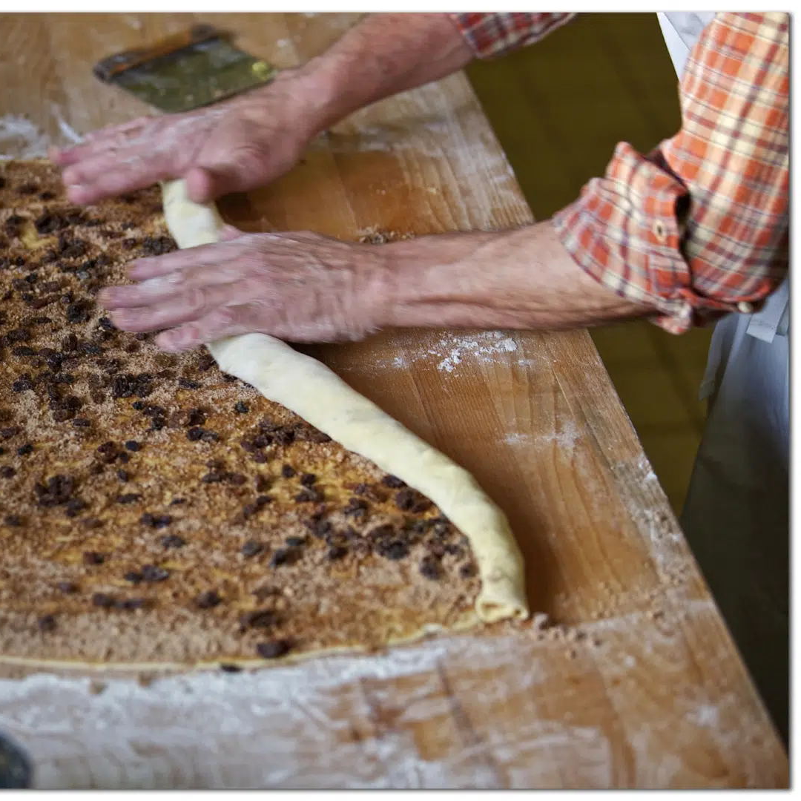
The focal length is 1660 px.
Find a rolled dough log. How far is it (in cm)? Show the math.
Position in the image: (365, 427)
Edges: (161, 188), (525, 617)
Span in the image = sqrt((525 - 161)^2 + (617 - 188)^2) = 563 px
Physical span: about 37.3 cm
Depth = focal length * physical span / span in the image = 1660 * 37.3 / 563 = 110.0 cm
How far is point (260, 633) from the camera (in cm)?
99.4
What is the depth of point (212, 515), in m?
1.065
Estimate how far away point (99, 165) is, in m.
1.348
